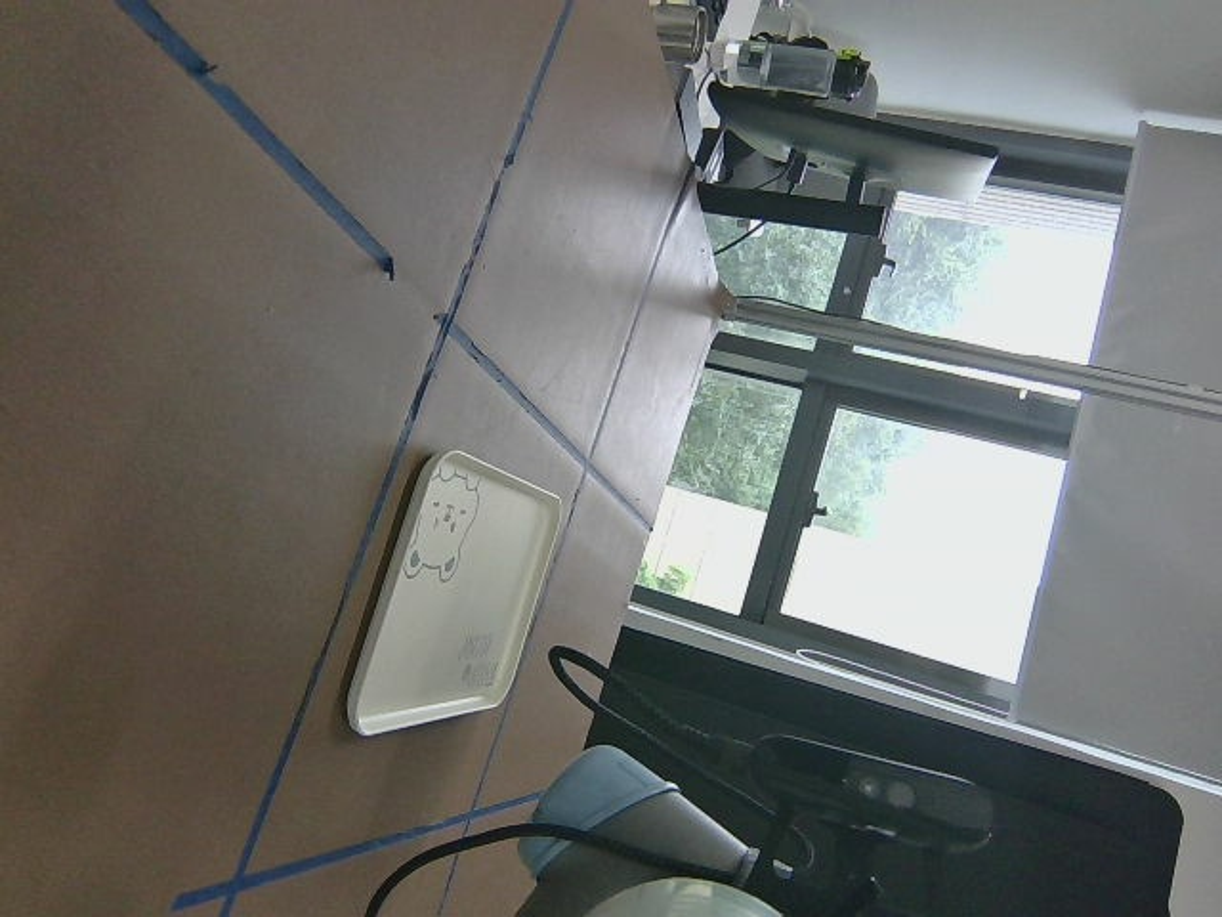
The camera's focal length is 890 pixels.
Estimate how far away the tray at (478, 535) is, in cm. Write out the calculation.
Physical span ≈ 22.6 cm
Edge pixels: (419, 723), (497, 469)
Span in pixels = sqrt((497 - 419)^2 + (723 - 469)^2) = 266 px
Depth = focal length * physical span / span in pixels = 890 * 22.6 / 266 = 75.6 cm
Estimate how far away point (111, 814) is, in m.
0.448
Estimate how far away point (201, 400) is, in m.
0.438
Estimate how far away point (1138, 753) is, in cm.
214.9
